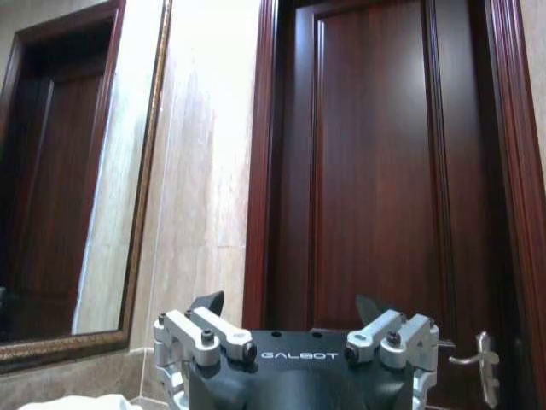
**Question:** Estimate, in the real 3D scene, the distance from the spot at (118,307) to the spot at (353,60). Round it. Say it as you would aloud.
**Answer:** one hundred eleven centimetres

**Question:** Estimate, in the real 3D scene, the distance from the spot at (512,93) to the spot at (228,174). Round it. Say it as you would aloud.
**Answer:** eighty-five centimetres

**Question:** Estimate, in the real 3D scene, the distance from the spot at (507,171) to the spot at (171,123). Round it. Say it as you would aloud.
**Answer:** one hundred twelve centimetres

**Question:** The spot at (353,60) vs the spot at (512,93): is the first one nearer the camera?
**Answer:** nope

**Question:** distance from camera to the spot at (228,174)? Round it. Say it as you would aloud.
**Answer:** one hundred centimetres

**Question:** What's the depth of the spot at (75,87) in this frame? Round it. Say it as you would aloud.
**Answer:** one hundred forty-four centimetres

